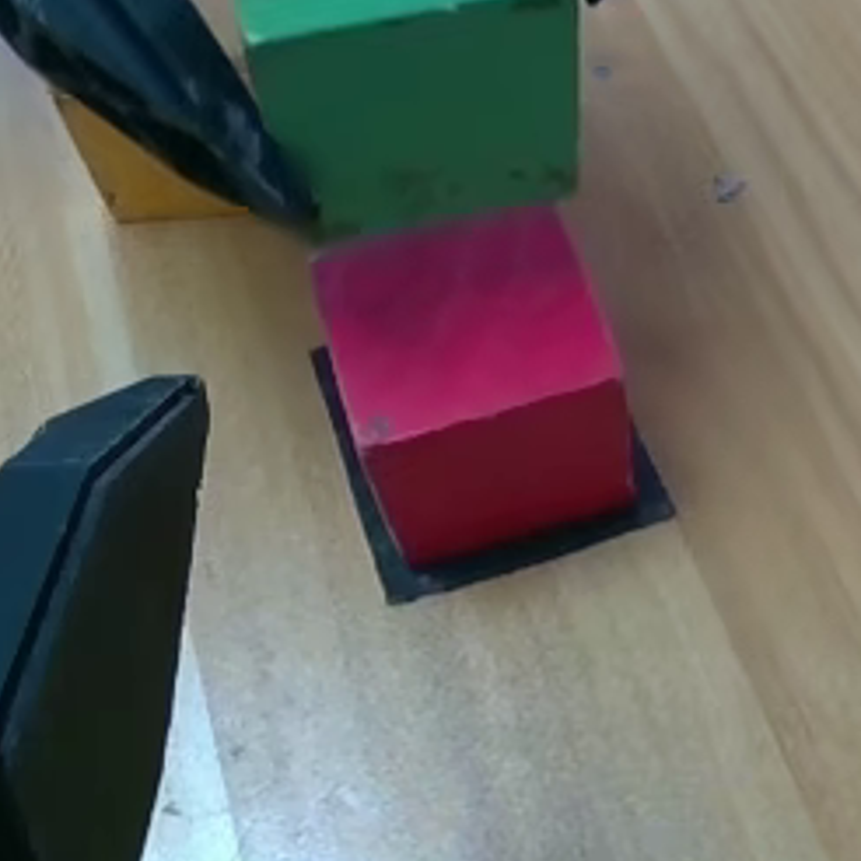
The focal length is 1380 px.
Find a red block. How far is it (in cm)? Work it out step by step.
Pixel: (477, 365)
Edge pixels: (349, 415), (612, 343)
Span in the image = √((612 - 349)² + (415 - 343)²) = 273 px
Actual span ≈ 4.0 cm
Distance = focal length · actual span / span in the image = 1380 · 4.0 / 273 = 20.2 cm
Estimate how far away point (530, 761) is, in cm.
21.0
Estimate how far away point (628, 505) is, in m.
0.23
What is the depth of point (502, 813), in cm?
20.6
